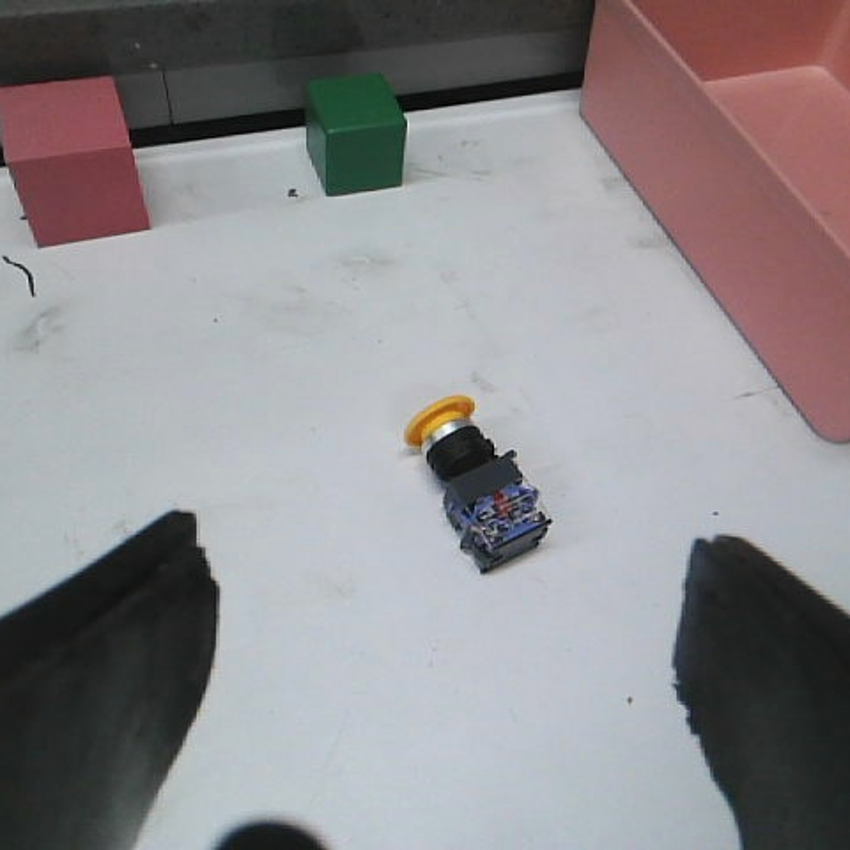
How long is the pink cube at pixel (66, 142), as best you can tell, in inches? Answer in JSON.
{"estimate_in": 3.2}
